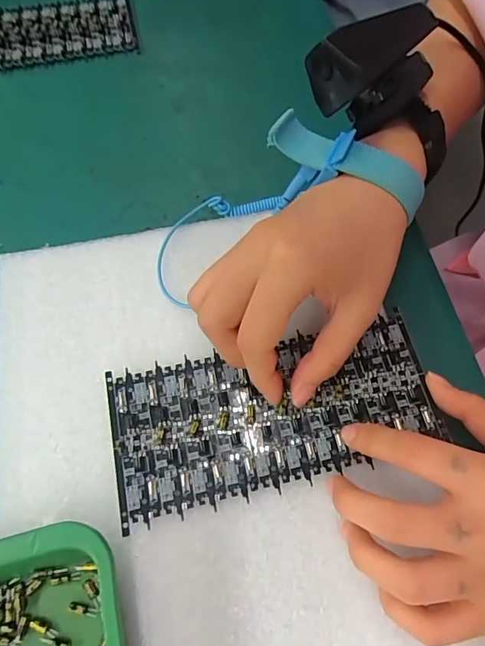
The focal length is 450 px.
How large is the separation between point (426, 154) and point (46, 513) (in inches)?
10.07

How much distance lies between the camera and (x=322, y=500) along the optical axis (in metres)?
0.21

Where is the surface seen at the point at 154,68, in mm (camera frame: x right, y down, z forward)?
(-68, -201, 378)

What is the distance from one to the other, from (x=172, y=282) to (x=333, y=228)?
4.41 inches

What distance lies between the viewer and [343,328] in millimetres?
206

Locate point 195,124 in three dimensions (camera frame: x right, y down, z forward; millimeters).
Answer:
(-34, -149, 352)

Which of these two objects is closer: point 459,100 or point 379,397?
point 379,397

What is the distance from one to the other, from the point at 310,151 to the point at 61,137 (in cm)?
20.5

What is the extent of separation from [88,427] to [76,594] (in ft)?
0.25

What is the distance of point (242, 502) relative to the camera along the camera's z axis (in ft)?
0.69

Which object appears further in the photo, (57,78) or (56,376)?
(57,78)

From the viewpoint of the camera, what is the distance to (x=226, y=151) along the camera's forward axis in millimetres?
339

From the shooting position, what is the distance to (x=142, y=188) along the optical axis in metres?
0.32

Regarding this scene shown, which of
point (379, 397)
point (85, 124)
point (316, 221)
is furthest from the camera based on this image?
point (85, 124)

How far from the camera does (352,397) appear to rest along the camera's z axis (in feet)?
0.75

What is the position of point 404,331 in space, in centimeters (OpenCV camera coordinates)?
(9.2, 0.5, 24.4)

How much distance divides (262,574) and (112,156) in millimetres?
289

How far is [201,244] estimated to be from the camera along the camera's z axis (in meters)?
0.28

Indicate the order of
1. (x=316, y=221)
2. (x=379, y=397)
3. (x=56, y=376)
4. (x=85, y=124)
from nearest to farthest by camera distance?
1. (x=316, y=221)
2. (x=379, y=397)
3. (x=56, y=376)
4. (x=85, y=124)

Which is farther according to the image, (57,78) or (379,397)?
(57,78)

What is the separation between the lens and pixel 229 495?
0.699 feet

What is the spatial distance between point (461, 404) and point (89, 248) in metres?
0.23

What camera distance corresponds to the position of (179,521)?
21.0 cm
